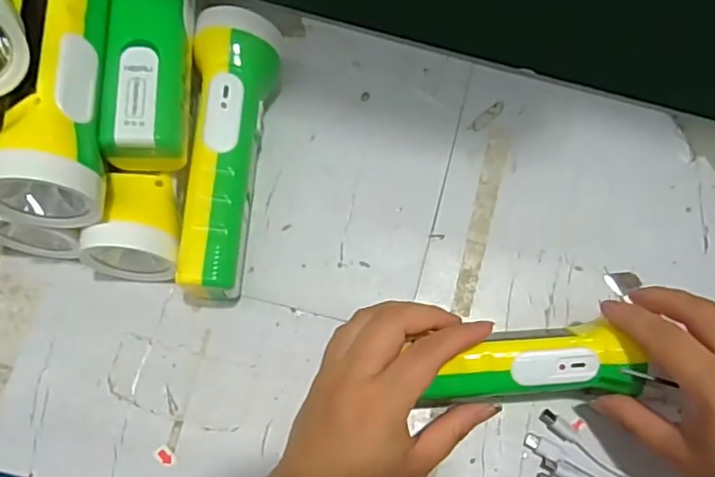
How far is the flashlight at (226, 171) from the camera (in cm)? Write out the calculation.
Edges: (239, 6), (215, 301)
True span ≈ 17.7 cm
Span in pixels = sqrt((239 - 215)^2 + (301 - 6)^2) = 296 px
Focal length ≈ 590 px
Distance = focal length * true span / span in pixels = 590 * 17.7 / 296 = 35.3 cm
